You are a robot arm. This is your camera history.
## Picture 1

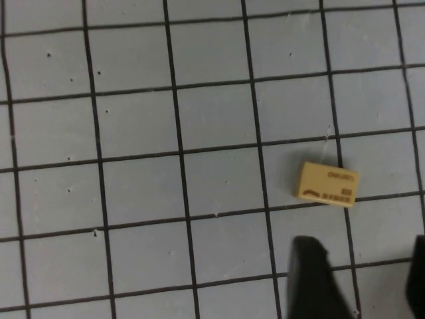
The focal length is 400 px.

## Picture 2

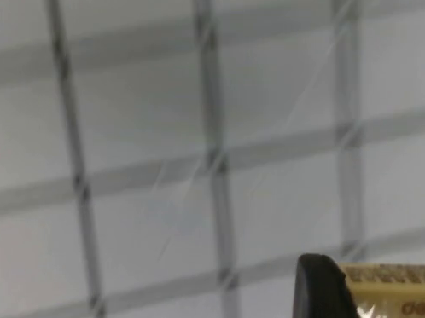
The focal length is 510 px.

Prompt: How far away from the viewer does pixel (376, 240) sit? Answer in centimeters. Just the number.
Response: 19.8

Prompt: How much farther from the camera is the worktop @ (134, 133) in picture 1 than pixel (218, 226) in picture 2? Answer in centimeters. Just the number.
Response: 4.8

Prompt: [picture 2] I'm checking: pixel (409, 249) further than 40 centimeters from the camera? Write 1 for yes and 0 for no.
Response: 0

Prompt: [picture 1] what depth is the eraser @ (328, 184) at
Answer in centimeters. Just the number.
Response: 23.0

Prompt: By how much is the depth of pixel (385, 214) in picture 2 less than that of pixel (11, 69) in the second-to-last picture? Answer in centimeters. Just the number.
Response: 3.9

